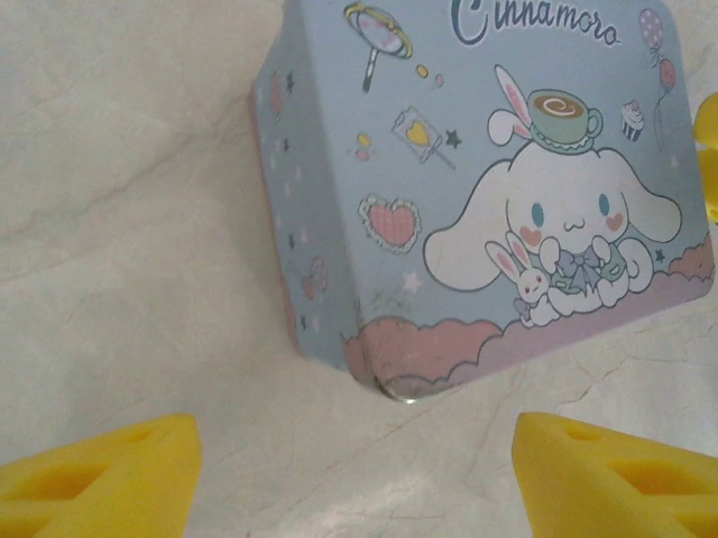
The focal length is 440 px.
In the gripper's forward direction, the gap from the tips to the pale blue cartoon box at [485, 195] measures 0.06 m.
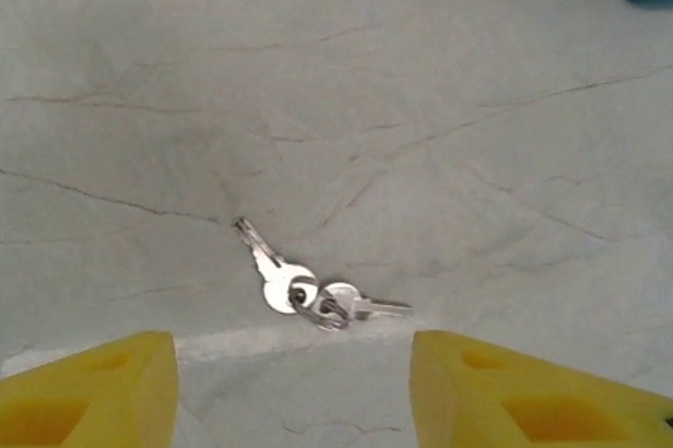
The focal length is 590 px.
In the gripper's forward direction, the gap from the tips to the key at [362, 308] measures 0.06 m.
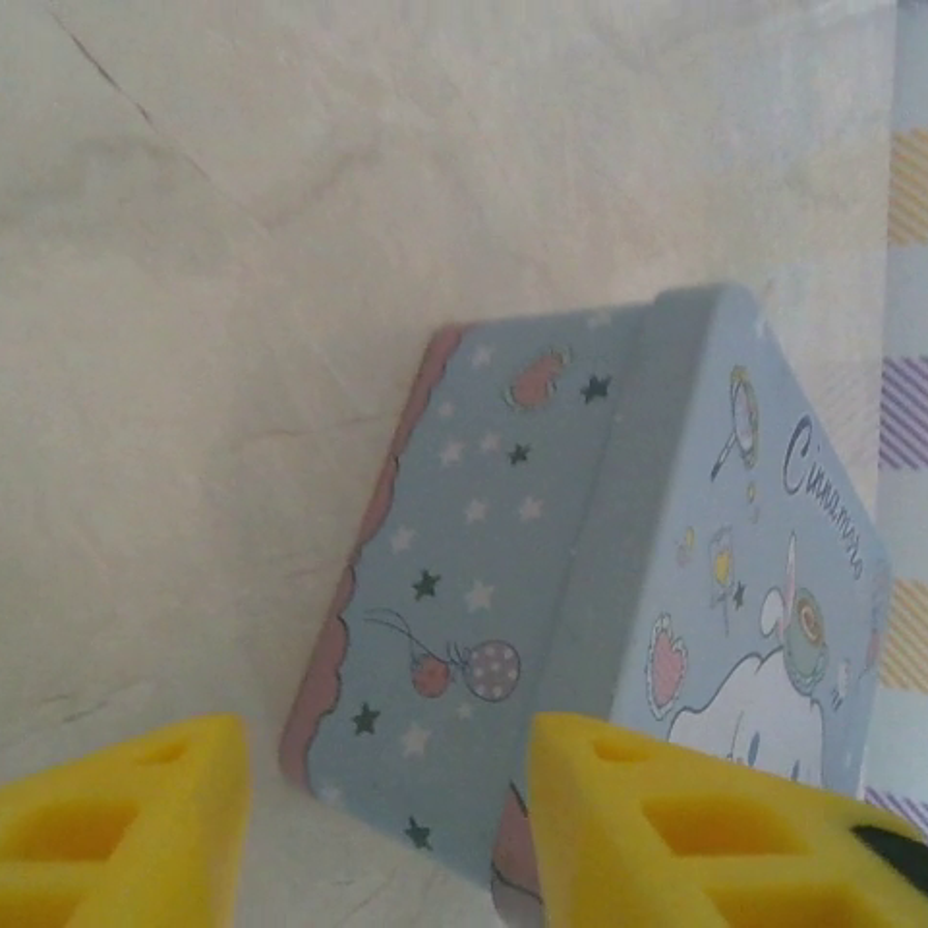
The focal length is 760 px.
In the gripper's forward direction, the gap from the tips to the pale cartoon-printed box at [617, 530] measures 0.05 m.
